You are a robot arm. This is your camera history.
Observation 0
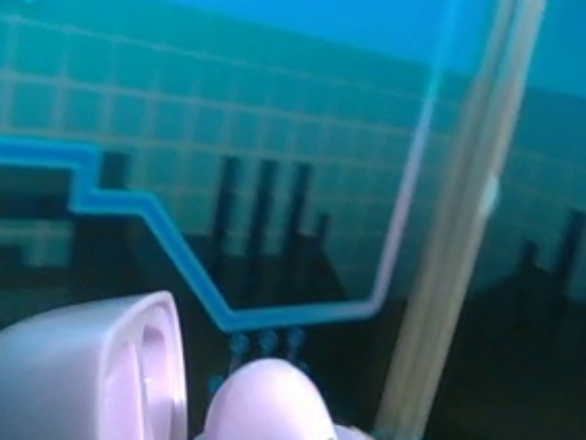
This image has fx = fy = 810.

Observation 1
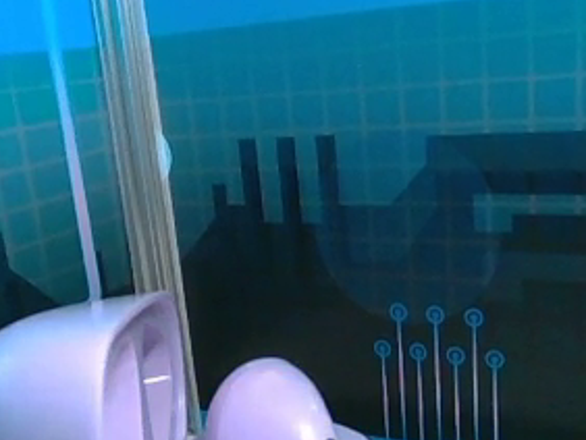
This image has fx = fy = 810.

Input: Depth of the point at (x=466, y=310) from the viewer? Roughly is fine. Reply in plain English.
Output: It's about 74 centimetres away.
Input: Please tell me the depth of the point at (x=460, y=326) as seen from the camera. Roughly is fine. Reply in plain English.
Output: Estimated at 74 centimetres.
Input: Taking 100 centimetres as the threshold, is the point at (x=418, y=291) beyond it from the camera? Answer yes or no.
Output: no
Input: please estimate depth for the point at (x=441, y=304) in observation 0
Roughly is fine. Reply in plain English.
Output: 89 centimetres, roughly.
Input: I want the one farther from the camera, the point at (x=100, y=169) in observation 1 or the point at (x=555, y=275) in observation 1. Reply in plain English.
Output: Looks like the point at (x=100, y=169) in observation 1.
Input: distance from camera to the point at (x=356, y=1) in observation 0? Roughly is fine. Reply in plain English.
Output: The camera is 72 centimetres from the point at (x=356, y=1) in observation 0.
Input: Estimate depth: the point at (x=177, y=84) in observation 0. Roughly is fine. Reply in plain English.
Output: The depth is 62 centimetres.
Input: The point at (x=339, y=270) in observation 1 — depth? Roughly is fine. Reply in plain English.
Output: Depth: 79 centimetres.
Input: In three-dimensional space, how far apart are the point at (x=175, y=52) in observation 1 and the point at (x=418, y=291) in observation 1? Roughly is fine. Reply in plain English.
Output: ~34 centimetres
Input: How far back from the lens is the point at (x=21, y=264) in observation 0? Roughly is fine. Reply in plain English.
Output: Somewhere near 56 centimetres.
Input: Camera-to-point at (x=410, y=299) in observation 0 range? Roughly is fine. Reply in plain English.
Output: 90 centimetres or so.
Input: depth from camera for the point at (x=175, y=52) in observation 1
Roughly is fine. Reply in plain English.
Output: Looks like 82 centimetres.
